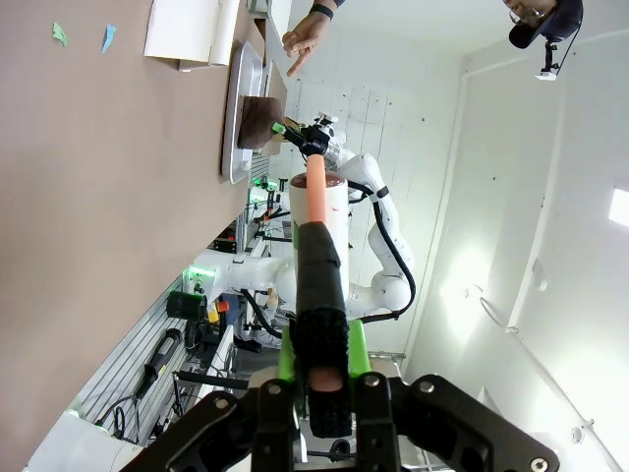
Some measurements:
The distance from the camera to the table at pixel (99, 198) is 0.32m.
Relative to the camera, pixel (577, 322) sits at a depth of 1.78m.
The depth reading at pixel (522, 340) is 2.33m.
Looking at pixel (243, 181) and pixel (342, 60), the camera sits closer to pixel (243, 181).
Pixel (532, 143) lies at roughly 2.40m from the camera.
